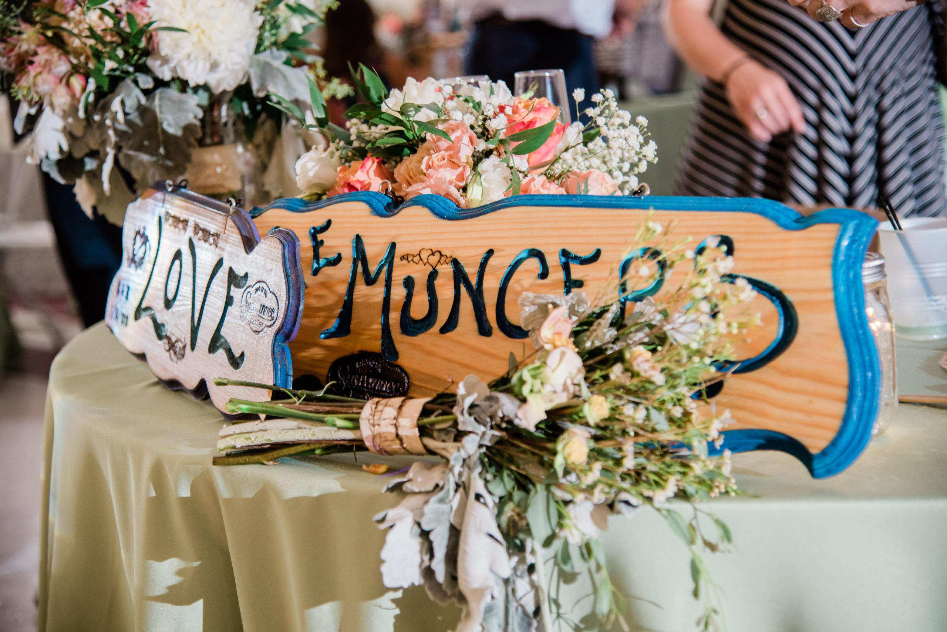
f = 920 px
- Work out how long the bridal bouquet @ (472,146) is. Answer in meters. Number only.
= 0.29
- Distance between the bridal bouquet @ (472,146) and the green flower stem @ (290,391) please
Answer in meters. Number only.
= 0.24
